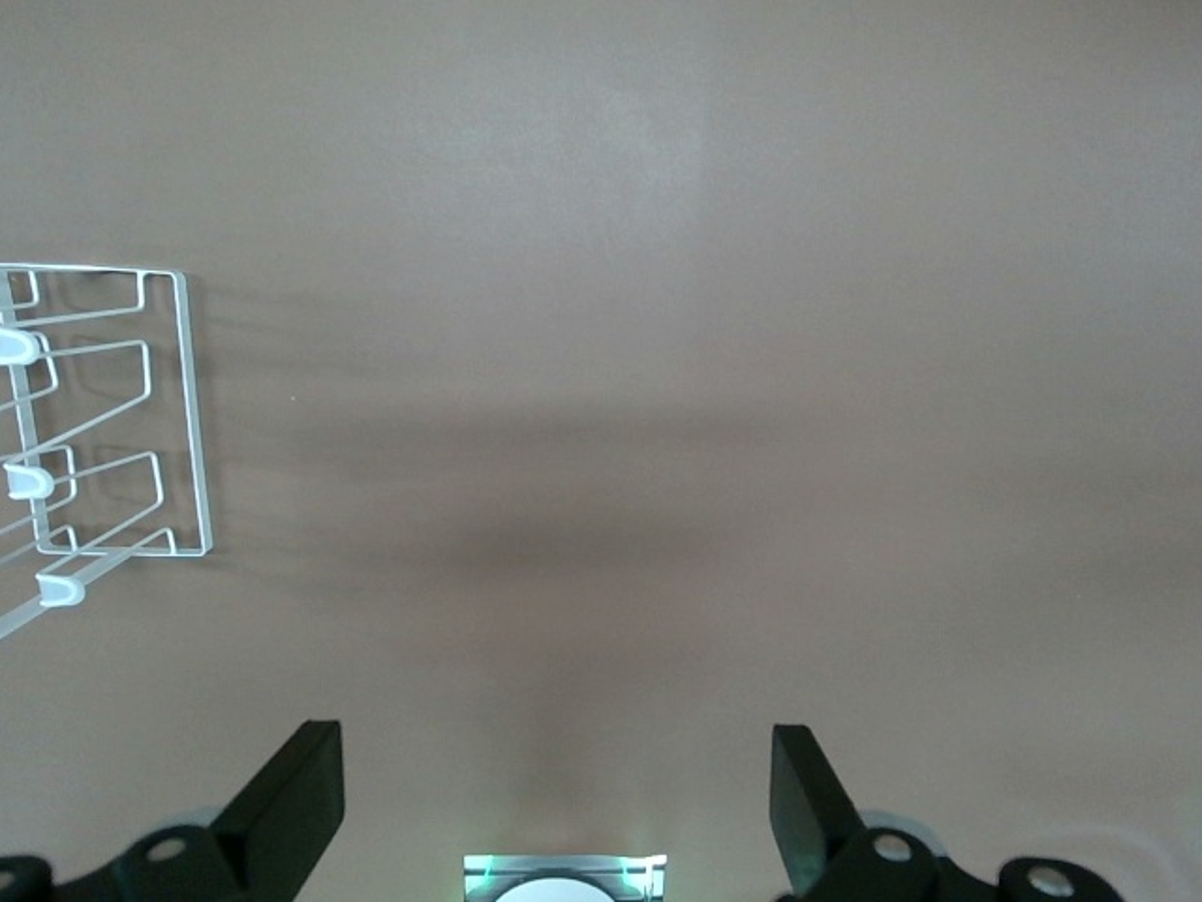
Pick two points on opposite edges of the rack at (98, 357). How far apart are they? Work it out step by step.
True size ~ 23.7 cm
Edges: (106, 267), (106, 572)
Apparent size = 572 - 267 = 305 px
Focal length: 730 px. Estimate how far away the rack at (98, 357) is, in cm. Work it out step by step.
Distance from the camera = focal length * true size / apparent size = 730 * 23.7 / 305 = 56.7 cm
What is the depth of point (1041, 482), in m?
0.612
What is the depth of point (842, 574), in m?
0.628
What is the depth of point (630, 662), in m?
0.644
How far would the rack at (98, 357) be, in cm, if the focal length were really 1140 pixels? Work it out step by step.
Distance from the camera = focal length * true size / apparent size = 1140 * 23.7 / 305 = 88.6 cm
